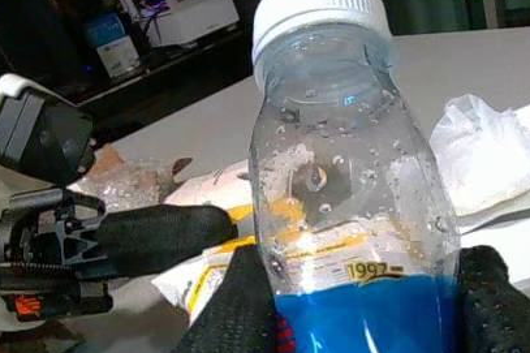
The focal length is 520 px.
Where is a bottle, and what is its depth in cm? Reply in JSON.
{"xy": [354, 218], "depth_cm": 7.9}
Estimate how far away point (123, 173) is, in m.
0.41
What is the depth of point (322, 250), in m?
0.08
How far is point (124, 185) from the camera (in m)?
0.40
